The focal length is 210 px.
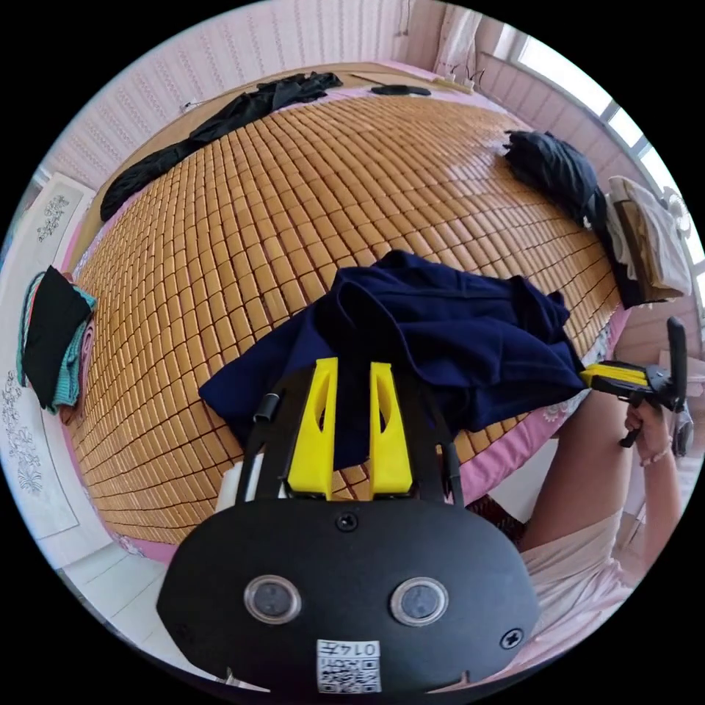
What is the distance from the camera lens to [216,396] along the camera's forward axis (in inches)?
7.45

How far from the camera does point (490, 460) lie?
201 mm

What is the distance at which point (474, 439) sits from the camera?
20.9 centimetres

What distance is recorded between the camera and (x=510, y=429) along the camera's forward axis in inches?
8.20
